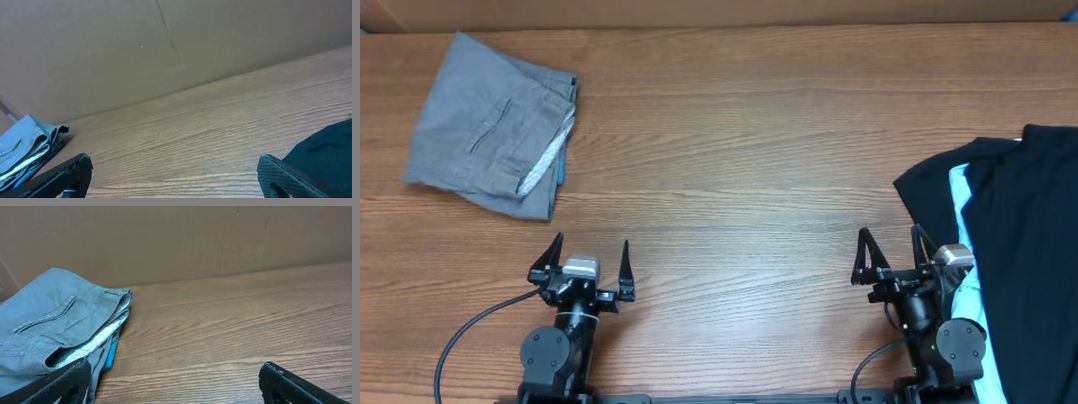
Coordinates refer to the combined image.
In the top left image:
1. distance from camera to the trousers at (28, 145) (mm)? Roughly is fine.
Close to 533 mm.
2. distance from camera to the black shirt at (325, 151) (mm)? Roughly is fine.
Close to 253 mm.
3. distance from camera to the point at (75, 8) (mm)? Roughly is fine.
Close to 541 mm.
4. distance from camera to the point at (230, 29) (mm)? Roughly is fine.
Close to 528 mm.
